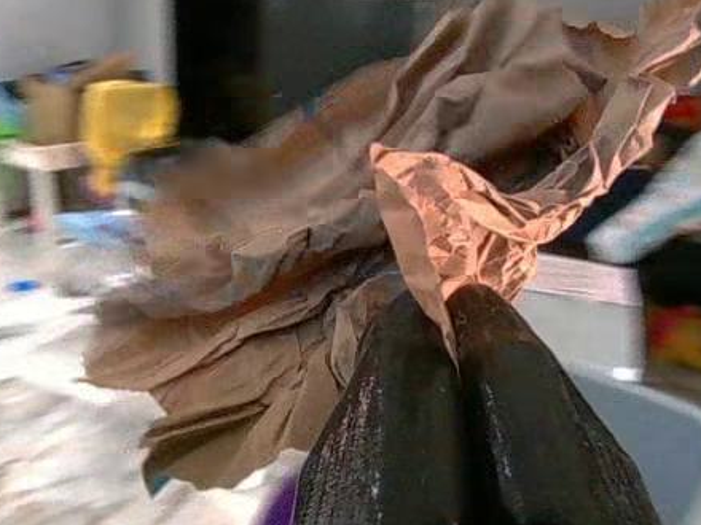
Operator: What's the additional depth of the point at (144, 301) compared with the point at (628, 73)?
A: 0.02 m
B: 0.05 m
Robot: A
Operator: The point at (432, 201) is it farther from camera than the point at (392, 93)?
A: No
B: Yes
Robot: A
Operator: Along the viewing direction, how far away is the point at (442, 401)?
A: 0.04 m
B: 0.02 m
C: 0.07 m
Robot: C
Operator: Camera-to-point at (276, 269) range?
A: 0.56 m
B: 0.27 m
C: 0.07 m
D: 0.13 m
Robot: D
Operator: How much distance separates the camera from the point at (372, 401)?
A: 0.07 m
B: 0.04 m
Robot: A
